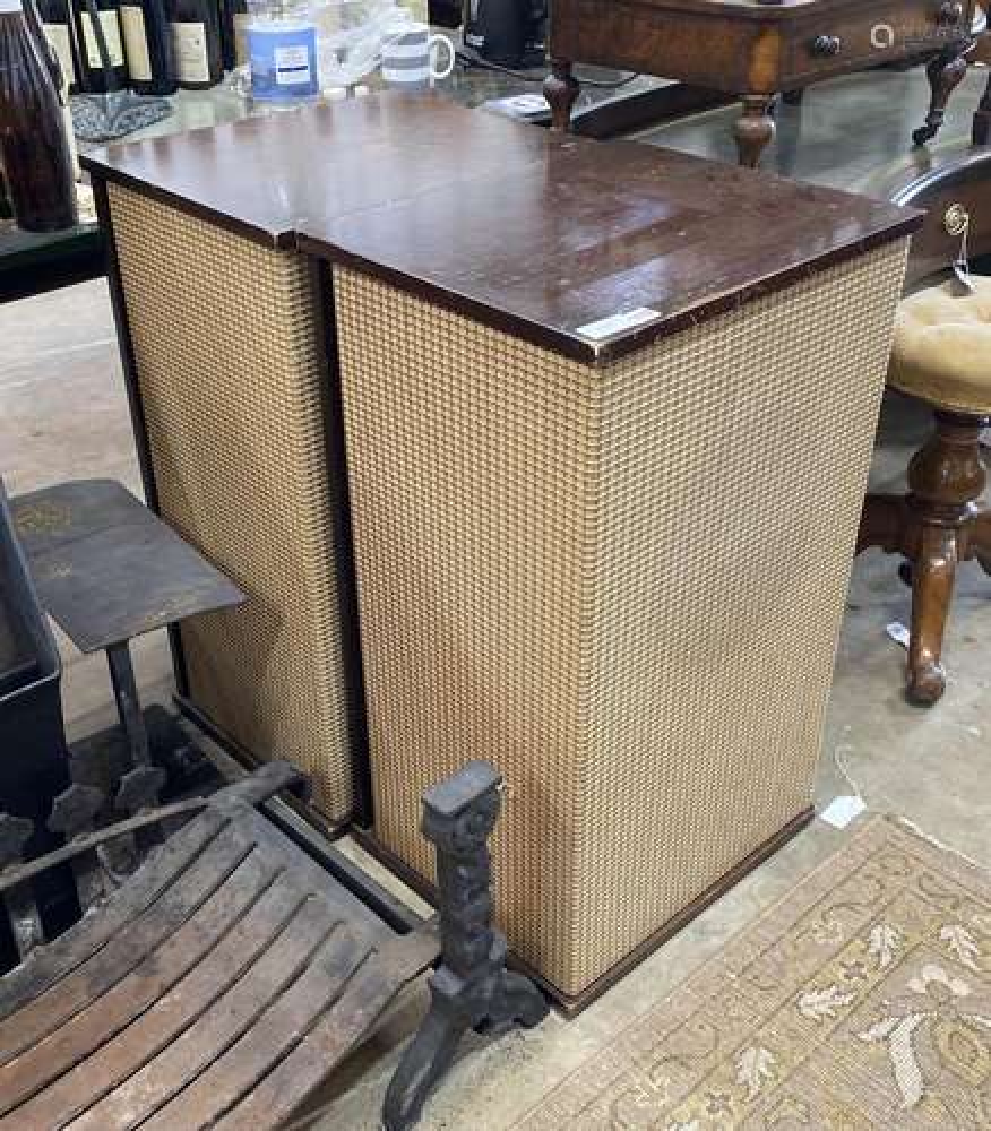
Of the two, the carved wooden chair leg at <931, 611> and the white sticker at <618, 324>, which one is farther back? carved wooden chair leg
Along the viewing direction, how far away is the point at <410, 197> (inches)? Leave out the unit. 75.4
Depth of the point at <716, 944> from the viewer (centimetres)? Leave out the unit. 210.7
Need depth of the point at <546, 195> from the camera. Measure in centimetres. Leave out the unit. 190.1
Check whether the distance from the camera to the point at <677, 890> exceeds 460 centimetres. no
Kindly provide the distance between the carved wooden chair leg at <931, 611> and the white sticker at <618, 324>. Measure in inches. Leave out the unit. 39.9
